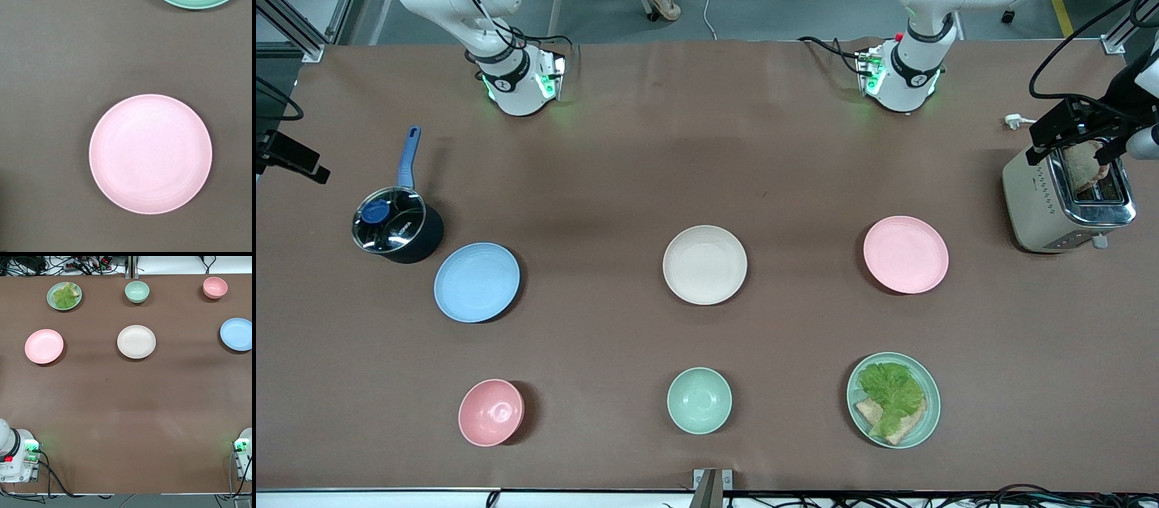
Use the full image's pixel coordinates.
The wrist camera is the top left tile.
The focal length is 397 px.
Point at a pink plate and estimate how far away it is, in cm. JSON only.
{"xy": [149, 153], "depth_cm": 65.9}
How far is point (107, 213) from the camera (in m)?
0.673
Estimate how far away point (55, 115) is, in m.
0.655
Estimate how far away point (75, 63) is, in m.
0.646
